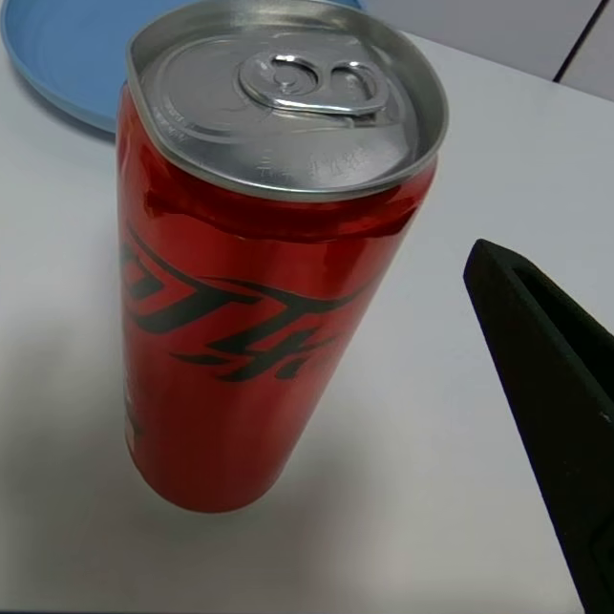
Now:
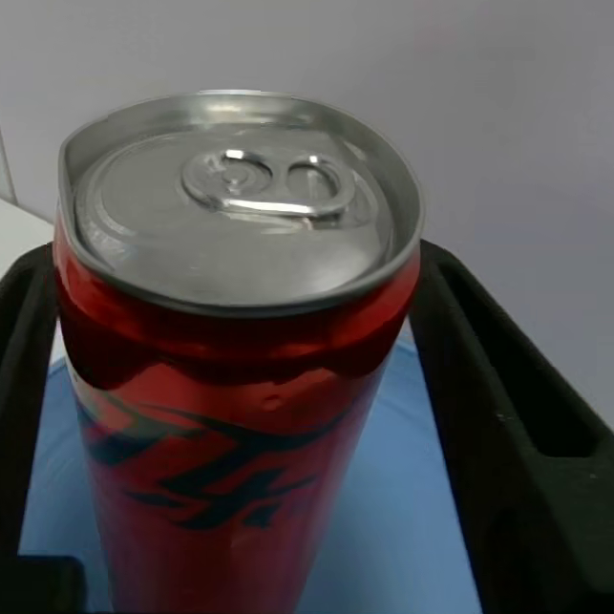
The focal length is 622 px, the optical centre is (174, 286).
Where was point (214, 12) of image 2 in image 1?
out of view
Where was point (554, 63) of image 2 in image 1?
out of view
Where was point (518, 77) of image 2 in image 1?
out of view
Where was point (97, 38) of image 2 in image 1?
out of view
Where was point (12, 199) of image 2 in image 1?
out of view
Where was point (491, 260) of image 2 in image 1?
out of view
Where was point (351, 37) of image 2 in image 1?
out of view
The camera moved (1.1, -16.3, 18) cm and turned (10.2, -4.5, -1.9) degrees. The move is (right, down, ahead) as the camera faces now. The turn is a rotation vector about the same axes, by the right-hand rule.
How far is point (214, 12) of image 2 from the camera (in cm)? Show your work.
In image 1: out of view, so can't triangulate
Depth by eye ≈ 19.8 cm
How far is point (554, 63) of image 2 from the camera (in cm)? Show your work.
In image 1: out of view, so can't triangulate
Depth by eye ≈ 15.1 cm
